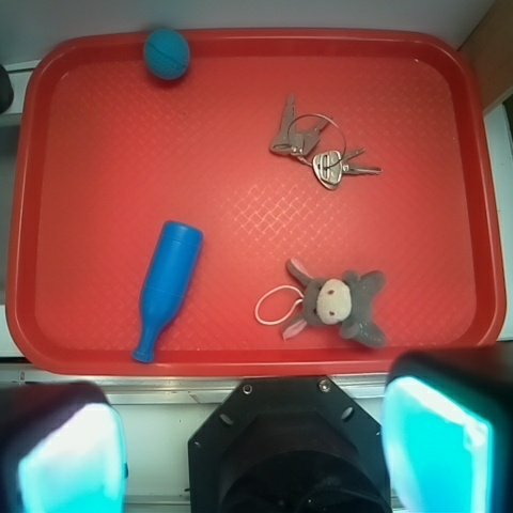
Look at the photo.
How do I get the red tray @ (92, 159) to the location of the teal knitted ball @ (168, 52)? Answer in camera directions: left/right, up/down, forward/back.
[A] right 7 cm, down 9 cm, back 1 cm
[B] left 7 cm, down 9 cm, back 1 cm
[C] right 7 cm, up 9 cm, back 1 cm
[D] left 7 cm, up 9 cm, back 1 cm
C
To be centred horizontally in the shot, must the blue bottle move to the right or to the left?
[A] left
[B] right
B
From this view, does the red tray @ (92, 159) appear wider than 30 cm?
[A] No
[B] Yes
B
